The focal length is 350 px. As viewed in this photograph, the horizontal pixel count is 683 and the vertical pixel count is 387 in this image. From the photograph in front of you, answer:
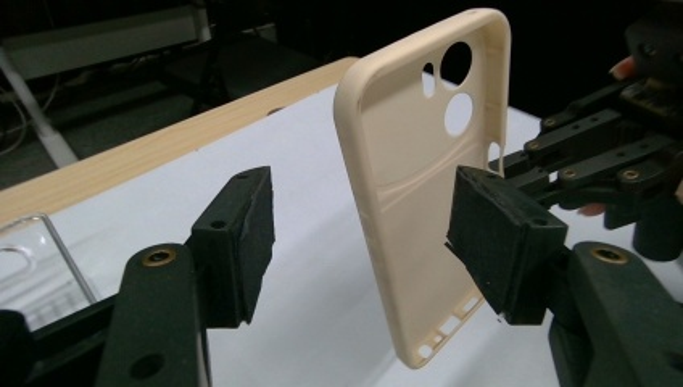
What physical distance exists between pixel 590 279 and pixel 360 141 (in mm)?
72

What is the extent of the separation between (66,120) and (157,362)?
6.366ft

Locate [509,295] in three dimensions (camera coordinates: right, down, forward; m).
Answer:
(0.037, 0.023, 0.077)

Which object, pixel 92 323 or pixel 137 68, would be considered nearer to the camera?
pixel 92 323

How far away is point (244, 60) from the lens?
1104mm

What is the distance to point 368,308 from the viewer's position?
0.28 metres

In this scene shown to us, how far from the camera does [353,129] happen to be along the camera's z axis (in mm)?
110

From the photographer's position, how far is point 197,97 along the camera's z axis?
97.0 cm

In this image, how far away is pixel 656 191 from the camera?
5.87 inches

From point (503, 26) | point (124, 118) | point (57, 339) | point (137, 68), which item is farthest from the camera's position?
point (137, 68)

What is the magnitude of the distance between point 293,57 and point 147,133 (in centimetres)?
79.7

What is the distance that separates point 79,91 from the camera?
5.680ft

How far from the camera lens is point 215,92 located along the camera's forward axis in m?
0.94

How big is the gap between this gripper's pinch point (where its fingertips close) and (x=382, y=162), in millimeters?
28

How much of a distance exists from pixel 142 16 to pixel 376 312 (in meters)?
1.72

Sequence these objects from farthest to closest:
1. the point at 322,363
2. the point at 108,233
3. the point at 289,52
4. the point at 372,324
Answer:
the point at 289,52 → the point at 108,233 → the point at 372,324 → the point at 322,363

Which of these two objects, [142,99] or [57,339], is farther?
[142,99]

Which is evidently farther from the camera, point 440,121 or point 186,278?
point 440,121

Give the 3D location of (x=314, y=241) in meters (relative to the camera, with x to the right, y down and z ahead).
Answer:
(-0.024, 0.044, 0.325)

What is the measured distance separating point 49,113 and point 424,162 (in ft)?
6.53

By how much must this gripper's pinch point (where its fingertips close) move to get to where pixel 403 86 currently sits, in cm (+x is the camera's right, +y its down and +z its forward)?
(1.3, -4.1, 1.6)

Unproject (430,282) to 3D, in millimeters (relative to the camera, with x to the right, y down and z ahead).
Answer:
(49, 49, 191)

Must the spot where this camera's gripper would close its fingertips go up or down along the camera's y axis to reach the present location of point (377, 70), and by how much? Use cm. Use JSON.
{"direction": "up", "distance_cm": 4.0}

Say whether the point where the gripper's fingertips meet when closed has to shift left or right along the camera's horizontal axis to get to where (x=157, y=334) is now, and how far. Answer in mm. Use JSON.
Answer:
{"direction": "left", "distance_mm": 40}

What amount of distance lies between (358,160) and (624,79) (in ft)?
0.56

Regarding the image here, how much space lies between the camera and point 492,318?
0.913 ft

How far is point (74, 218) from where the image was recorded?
326mm
